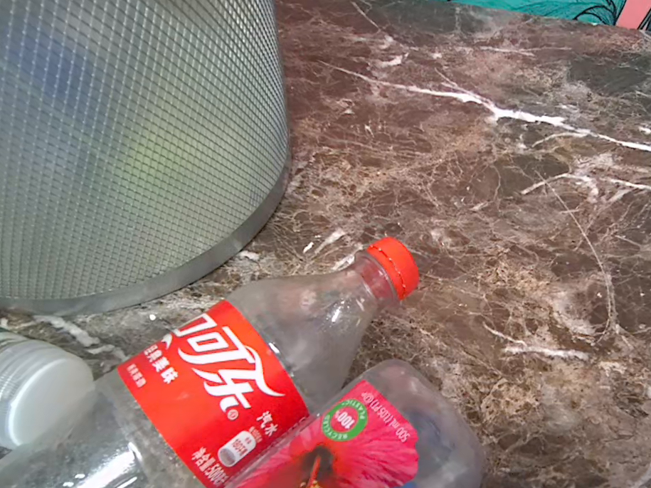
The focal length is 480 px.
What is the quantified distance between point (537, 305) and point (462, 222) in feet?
0.238

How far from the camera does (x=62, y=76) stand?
211 millimetres

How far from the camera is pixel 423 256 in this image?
0.953ft

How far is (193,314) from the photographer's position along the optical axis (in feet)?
0.923

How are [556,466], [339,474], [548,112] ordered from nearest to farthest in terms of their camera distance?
[339,474], [556,466], [548,112]

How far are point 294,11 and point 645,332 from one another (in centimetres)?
37.7

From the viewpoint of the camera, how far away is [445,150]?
34.6cm

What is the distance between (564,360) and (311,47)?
31.2 centimetres

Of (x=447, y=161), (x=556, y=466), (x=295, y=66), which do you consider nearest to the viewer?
(x=556, y=466)

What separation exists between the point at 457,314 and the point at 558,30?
31.3cm

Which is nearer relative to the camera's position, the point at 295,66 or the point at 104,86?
the point at 104,86

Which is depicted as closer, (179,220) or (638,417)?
(638,417)

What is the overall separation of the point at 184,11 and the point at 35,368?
14.3 centimetres

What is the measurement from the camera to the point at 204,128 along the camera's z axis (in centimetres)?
25.6

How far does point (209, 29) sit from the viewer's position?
233 millimetres

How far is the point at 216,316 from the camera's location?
0.205 metres

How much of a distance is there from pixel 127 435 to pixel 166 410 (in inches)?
0.55

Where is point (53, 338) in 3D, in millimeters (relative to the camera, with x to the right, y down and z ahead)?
(-132, 48, 280)

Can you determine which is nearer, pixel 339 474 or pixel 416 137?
pixel 339 474

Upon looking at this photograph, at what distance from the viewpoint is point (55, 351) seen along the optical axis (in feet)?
0.754

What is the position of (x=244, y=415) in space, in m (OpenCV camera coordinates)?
(-0.029, 0.062, 0.187)

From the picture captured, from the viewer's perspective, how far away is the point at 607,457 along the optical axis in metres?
0.202

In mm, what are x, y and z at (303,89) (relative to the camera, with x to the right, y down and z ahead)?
(-11, -105, 396)
